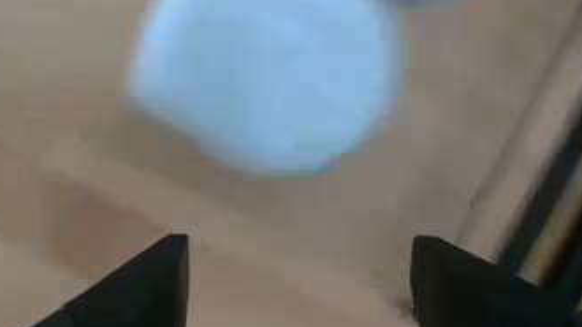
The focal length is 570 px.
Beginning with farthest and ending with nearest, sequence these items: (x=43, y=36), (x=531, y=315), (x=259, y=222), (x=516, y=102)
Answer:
(x=516, y=102)
(x=259, y=222)
(x=43, y=36)
(x=531, y=315)

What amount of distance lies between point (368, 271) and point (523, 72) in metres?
0.155

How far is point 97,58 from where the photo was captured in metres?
0.304

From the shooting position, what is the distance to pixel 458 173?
1.186 ft

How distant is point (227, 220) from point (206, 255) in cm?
2.4

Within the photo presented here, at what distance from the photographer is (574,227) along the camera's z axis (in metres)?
0.383

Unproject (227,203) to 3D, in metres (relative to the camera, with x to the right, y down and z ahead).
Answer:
(-0.037, 0.023, 0.331)

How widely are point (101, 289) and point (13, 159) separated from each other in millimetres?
256

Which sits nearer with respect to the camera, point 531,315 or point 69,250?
point 531,315

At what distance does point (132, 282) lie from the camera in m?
0.079

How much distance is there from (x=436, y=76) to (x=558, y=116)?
3.43 inches

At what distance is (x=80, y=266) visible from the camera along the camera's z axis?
0.316 m

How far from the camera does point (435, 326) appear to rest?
10.0 cm

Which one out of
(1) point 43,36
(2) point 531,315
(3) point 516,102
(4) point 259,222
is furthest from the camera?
(3) point 516,102

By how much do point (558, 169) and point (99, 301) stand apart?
13.83 inches

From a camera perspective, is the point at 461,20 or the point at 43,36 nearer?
the point at 43,36

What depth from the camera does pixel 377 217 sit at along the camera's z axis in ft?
1.159

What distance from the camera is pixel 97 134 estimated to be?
0.309 metres

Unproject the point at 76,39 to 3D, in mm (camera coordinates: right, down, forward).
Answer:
(-115, -66, 300)

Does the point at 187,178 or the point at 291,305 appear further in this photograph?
the point at 291,305

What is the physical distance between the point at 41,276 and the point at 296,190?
0.499ft

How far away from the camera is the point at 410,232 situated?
36.0cm

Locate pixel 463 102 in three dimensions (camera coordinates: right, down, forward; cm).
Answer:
(10.4, -3.7, 35.6)
